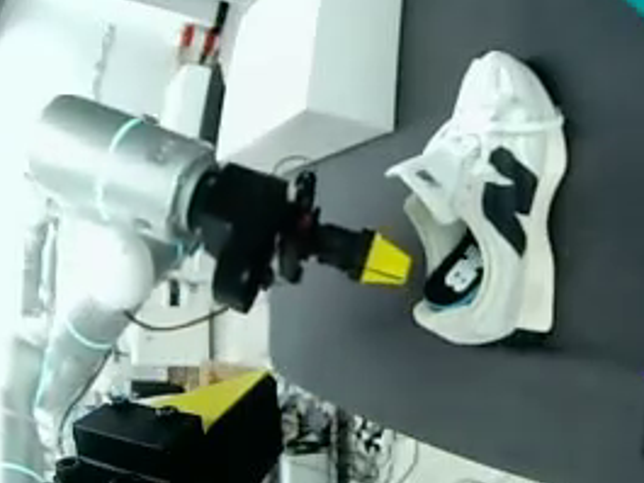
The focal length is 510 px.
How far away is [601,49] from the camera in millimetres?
405

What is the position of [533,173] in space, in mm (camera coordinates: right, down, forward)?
(187, -61, 429)

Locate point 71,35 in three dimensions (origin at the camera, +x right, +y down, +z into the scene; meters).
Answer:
(-2.559, -1.859, 4.310)

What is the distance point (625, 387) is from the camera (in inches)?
14.27

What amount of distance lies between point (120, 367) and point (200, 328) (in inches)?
35.15

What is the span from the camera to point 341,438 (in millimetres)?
2072

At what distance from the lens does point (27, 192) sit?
1600mm

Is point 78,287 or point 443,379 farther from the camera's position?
point 443,379

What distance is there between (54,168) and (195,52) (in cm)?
491.2

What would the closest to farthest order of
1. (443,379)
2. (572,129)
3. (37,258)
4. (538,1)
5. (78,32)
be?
(572,129)
(538,1)
(443,379)
(37,258)
(78,32)

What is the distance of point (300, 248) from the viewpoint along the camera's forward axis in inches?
17.28

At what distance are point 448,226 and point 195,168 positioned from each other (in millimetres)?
228

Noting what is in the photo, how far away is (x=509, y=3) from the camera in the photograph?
520mm

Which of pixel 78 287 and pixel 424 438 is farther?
pixel 424 438

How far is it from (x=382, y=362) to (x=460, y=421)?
160 millimetres

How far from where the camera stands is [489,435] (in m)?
0.496

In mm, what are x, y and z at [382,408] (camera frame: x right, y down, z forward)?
(73, 226, 668)

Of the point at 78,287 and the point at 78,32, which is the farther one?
the point at 78,32

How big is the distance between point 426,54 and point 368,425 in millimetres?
1606

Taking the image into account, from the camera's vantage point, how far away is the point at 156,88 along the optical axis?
4.730 meters

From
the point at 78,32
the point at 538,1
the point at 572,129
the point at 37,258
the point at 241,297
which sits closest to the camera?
the point at 241,297

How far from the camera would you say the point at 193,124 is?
6.024 ft

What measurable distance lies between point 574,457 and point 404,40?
58.8 centimetres
